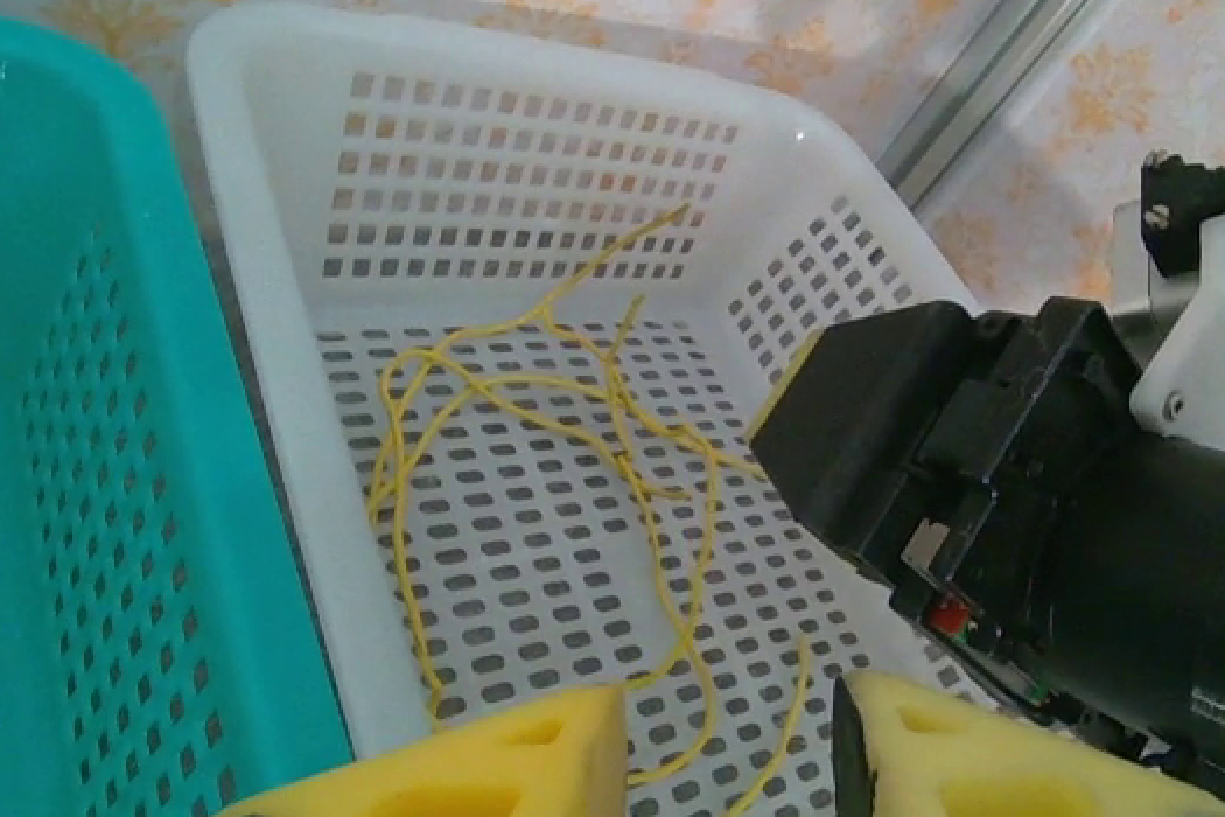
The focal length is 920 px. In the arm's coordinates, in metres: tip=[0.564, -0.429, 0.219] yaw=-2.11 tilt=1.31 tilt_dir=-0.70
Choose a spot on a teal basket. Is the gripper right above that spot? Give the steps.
Teal basket: pixel (157, 682)
Going straight down, the gripper lands: below the image
Gap right in the image ≈ -0.061 m
Gap up in the image ≈ 0.045 m
Image right, in the arm's axes = (cos(yaw), sin(yaw)) = (cos(-2.11), sin(-2.11)) = (-0.513, -0.858)
Image up, in the arm's axes = (-sin(yaw), cos(yaw)) = (0.858, -0.513)
Move = gap right * image right + gap up * image up = -0.061 * (-0.513, -0.858) + 0.045 * (0.858, -0.513) = (0.070, 0.029) m
Target = tip + move = (0.564, -0.429) + (0.070, 0.029) = (0.634, -0.400) m
Length of the move = sqrt(0.070^2 + 0.029^2) = 0.076 m
Lined up (within 0.02 m)? 0.076 >= 0.02, so no
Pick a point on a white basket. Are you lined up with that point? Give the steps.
White basket: pixel (416, 171)
Going straight down, the gripper lands: below the image
Gap right in the image ≈ -0.058 m
Gap up in the image ≈ 0.243 m
Image right, in the arm's axes = (cos(yaw), sin(yaw)) = (cos(-2.11), sin(-2.11)) = (-0.513, -0.858)
Image up, in the arm's axes = (-sin(yaw), cos(yaw)) = (0.858, -0.513)
Move = gap right * image right + gap up * image up = -0.058 * (-0.513, -0.858) + 0.243 * (0.858, -0.513) = (0.238, -0.075) m
Target = tip + move = (0.564, -0.429) + (0.238, -0.075) = (0.802, -0.504) m
Length of the move = sqrt(0.238^2 + (-0.075)^2) = 0.250 m
Lined up (within 0.02 m)? 0.250 >= 0.02, so no
